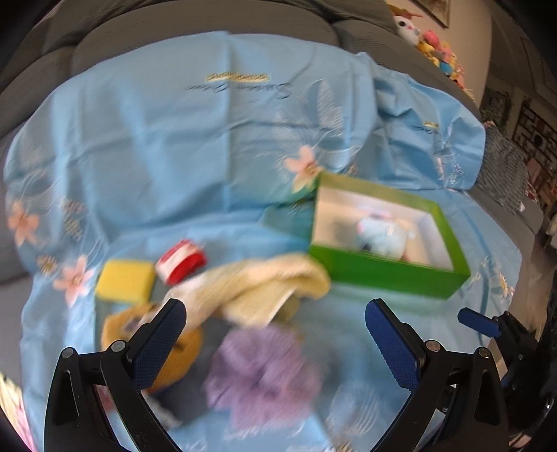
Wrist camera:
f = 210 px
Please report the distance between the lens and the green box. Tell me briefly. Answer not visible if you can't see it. 0.258 m, roughly.
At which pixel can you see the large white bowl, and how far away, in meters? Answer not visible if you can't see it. not visible
